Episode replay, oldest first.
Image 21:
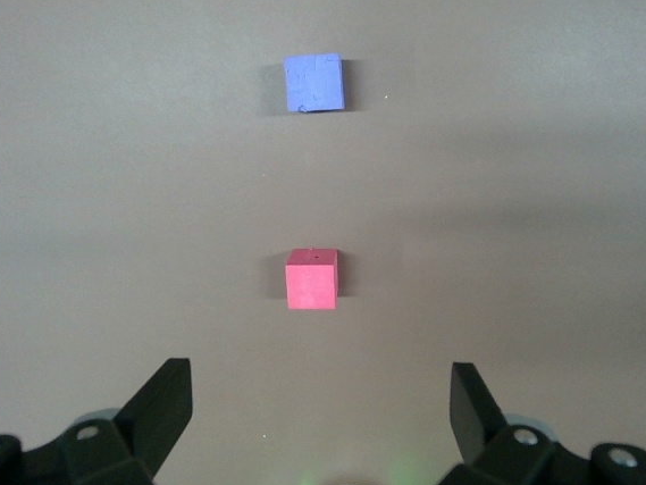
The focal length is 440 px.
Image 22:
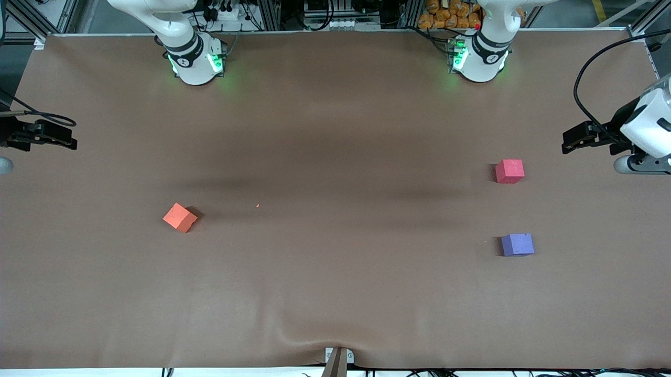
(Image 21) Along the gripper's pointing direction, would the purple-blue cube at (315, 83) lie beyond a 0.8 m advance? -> No
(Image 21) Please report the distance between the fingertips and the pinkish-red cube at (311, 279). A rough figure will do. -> 0.38 m
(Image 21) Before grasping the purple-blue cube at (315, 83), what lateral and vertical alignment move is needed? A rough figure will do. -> Left 0.03 m, up 0.18 m
